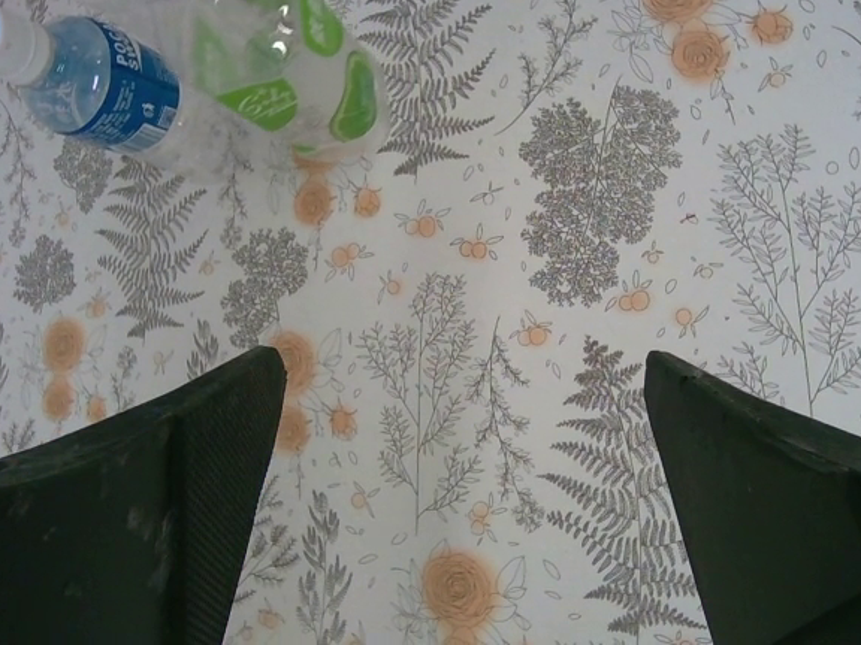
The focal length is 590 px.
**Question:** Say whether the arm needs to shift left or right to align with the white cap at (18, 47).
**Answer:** Left.

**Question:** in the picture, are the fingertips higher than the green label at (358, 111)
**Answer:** No.

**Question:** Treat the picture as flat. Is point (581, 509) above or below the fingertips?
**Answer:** Below.

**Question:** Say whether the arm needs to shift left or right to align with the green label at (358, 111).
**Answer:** Left.

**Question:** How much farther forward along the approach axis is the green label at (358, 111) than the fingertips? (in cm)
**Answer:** 18.4 cm.

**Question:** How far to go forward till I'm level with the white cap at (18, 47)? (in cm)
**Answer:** 17.0 cm.

